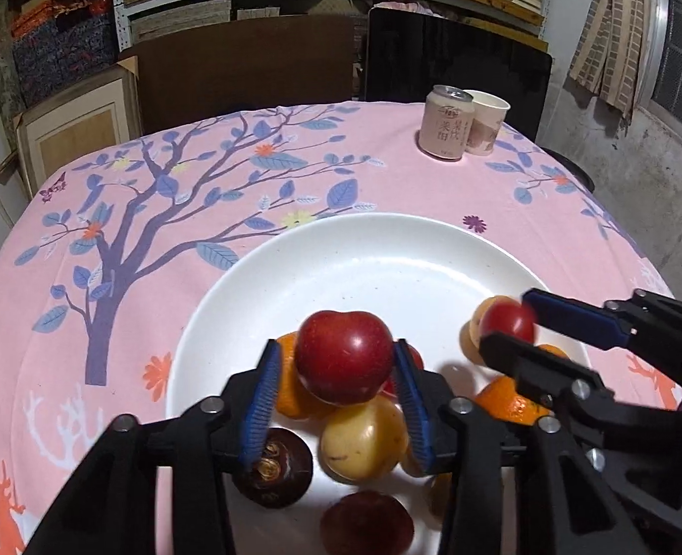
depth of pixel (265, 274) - 191 millimetres
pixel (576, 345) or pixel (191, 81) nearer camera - pixel (576, 345)
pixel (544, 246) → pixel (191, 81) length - 1170 millimetres
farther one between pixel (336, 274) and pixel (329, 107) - pixel (329, 107)
